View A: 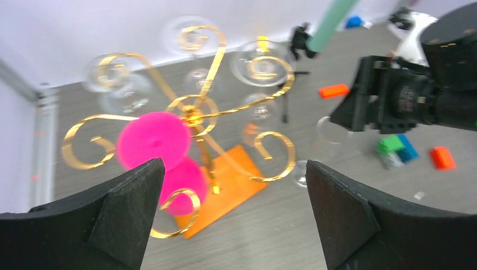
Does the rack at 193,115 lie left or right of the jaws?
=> left
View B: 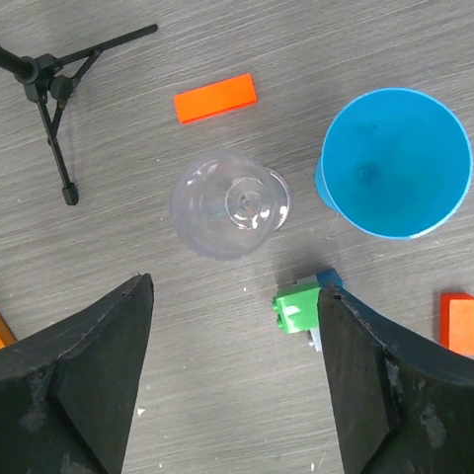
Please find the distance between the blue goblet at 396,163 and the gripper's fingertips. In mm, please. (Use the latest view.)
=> 221
